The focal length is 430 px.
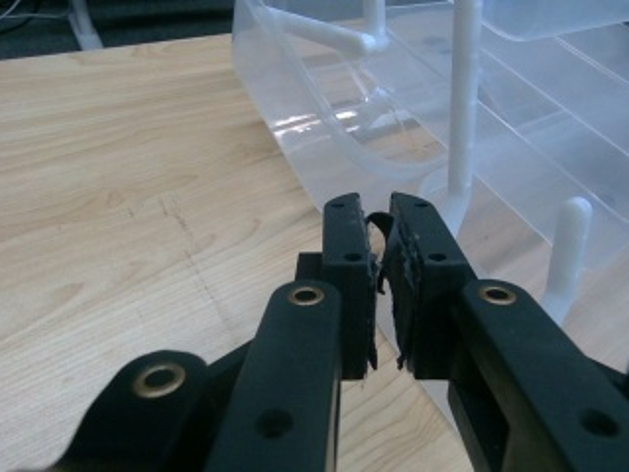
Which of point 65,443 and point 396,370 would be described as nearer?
point 65,443

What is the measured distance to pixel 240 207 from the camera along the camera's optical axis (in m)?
0.31

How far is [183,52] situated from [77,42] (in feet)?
4.46

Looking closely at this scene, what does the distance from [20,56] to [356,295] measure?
5.662ft

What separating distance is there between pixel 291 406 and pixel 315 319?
1.8cm

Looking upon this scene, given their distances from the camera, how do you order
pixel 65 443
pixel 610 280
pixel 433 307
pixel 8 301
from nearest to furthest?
pixel 433 307 < pixel 65 443 < pixel 8 301 < pixel 610 280

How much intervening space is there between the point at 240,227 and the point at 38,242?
0.399 ft

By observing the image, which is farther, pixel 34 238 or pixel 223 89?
pixel 223 89

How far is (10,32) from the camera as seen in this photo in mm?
1479

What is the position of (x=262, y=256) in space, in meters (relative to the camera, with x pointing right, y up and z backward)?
(-0.034, -0.014, -0.288)

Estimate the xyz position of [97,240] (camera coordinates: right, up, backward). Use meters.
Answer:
(-0.136, -0.003, -0.278)

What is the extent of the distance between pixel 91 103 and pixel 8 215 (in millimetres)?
123

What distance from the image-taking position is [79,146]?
32.6 centimetres

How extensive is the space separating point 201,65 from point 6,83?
155mm

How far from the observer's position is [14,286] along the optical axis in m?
0.25

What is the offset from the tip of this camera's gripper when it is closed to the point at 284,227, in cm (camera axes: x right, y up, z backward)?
(-3.9, 0.8, -19.6)

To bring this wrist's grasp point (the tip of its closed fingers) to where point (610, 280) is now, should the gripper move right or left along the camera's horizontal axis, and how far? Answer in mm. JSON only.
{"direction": "right", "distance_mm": 218}

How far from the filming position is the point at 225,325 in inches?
10.02

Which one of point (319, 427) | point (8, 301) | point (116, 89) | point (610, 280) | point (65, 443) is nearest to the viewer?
point (319, 427)

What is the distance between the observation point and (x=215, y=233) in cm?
29.5

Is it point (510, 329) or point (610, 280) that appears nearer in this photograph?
point (510, 329)

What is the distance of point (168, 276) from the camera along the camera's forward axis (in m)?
0.27

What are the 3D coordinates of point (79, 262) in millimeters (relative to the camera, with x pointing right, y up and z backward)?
(-141, -16, -267)

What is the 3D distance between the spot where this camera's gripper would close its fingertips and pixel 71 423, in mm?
190

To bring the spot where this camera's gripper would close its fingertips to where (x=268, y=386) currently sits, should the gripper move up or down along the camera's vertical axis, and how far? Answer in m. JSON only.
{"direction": "down", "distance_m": 0.017}

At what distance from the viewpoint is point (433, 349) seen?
0.08 meters

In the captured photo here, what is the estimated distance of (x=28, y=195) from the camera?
29.2 cm
